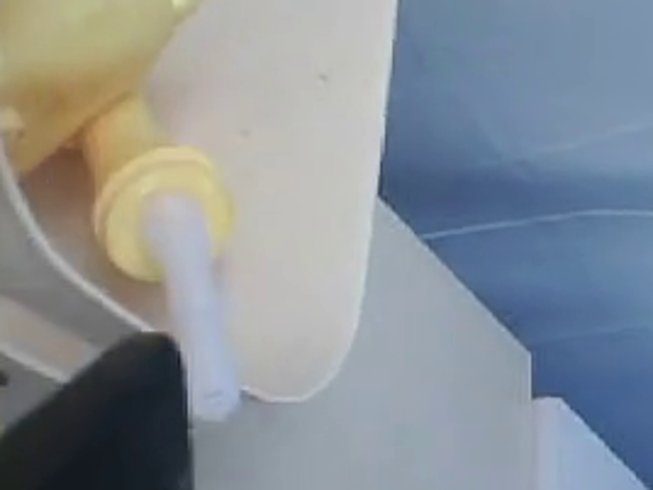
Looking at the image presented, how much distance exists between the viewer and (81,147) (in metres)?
0.410

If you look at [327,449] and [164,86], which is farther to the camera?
[327,449]

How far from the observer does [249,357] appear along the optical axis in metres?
0.383

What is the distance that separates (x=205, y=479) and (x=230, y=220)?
0.219 m

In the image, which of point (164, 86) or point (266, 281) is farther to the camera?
point (164, 86)

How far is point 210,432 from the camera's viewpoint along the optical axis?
57.3 cm

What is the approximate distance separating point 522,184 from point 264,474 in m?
0.378

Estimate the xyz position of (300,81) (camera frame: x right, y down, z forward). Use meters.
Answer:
(-0.010, -0.062, 0.461)

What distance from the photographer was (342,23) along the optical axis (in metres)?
0.466

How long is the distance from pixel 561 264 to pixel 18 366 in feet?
2.344

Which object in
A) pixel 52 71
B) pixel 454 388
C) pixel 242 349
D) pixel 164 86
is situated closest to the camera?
pixel 52 71

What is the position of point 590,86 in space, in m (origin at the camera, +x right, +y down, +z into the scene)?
(0.177, -0.105, 0.787)

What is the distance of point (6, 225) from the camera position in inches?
10.75

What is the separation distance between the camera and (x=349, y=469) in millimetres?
678

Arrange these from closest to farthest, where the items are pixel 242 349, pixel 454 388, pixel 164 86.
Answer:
pixel 242 349 < pixel 164 86 < pixel 454 388

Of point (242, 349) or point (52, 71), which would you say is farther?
point (242, 349)

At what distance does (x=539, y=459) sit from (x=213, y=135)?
54.9 cm

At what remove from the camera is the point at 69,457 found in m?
0.097

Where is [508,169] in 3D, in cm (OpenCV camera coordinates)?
(13.5, -5.5, 89.1)

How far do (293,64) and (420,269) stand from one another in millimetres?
353

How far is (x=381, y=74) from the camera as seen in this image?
0.449 meters

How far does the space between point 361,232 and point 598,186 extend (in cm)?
51.6

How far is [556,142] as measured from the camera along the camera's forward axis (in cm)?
85.0
